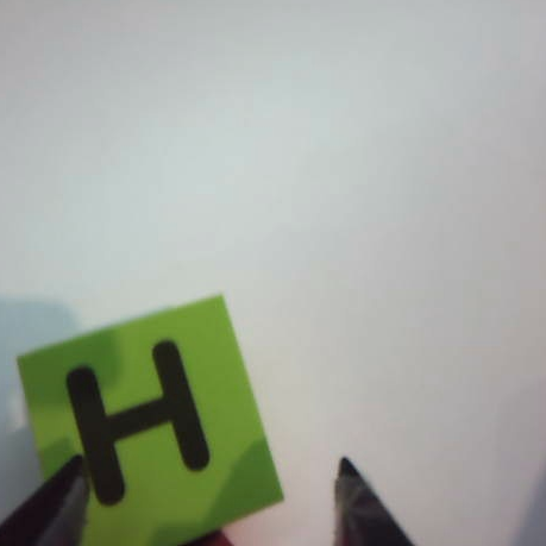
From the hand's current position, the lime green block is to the left.
